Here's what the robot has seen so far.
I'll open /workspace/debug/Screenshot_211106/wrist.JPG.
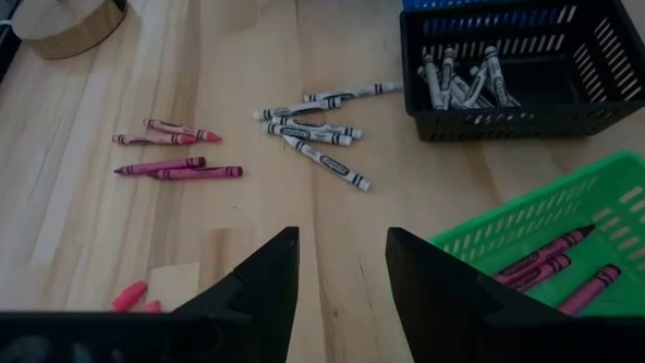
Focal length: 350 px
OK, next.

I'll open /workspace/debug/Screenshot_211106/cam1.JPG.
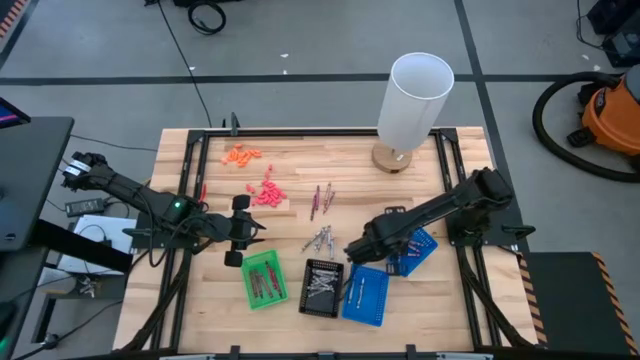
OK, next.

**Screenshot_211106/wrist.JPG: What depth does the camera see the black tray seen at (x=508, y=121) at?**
250 mm.

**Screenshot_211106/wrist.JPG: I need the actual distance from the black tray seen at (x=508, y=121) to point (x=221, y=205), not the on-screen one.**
227 mm.

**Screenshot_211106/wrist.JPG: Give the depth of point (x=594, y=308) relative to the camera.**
215 mm.

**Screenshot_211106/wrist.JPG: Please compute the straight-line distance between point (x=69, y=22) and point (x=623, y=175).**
555 mm.

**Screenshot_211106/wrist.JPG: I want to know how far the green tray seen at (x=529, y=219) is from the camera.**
220 mm.

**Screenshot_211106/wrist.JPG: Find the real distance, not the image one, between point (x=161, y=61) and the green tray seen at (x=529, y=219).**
395 mm.

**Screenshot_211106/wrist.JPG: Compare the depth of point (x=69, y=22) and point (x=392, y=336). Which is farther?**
Point (x=69, y=22).

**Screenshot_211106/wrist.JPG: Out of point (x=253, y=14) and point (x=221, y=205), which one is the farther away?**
Point (x=253, y=14).

